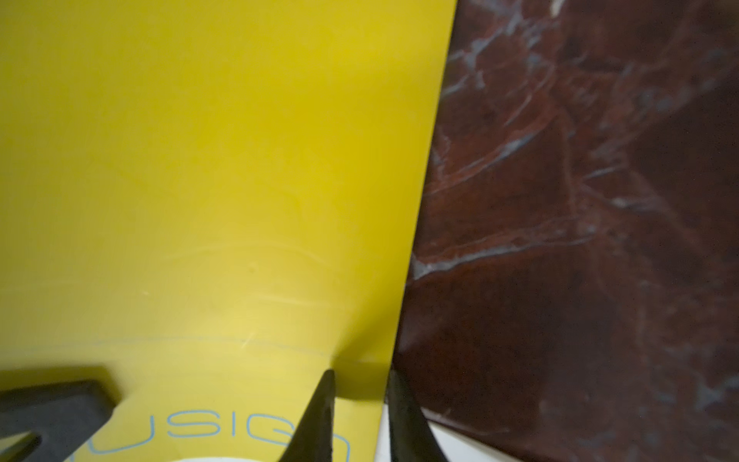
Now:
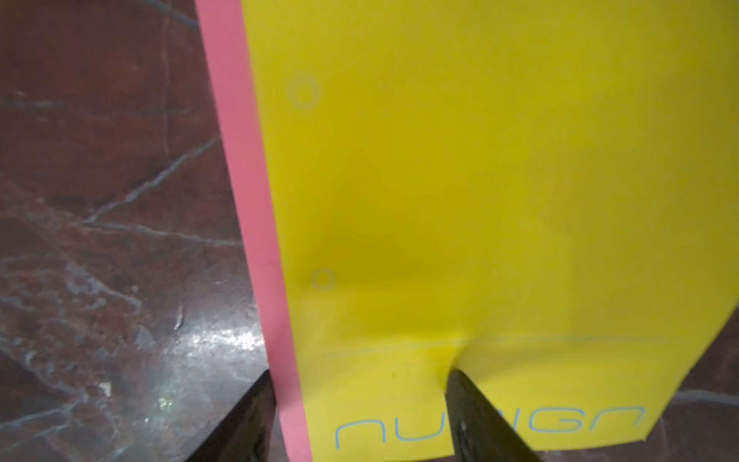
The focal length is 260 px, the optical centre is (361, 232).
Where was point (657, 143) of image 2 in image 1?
out of view
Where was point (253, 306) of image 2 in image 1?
out of view
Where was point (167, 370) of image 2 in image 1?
out of view
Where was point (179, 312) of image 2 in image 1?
out of view
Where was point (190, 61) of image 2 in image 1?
out of view
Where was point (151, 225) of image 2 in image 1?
out of view
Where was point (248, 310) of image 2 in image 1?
out of view
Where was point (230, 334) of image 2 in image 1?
out of view
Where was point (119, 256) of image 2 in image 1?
out of view
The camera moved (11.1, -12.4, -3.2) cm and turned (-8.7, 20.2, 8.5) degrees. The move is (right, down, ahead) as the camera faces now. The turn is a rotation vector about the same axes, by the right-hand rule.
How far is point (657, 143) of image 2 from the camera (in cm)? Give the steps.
In image 1: out of view, so can't triangulate
Depth by eye ~ 6.7 cm
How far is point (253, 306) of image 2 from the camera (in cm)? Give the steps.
In image 1: out of view, so can't triangulate
Depth by eye ~ 8.7 cm
